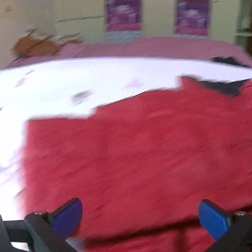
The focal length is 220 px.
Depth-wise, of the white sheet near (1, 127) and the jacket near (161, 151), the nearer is the jacket.
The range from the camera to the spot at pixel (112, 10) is 2.091 metres.
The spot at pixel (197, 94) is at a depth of 0.352 metres.
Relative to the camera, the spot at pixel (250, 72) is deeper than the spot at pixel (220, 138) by 0.248 metres.
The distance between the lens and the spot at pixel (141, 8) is 2.066 metres.
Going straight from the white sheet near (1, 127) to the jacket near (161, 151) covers 0.276 metres.
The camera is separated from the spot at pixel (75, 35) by 2.250 metres.
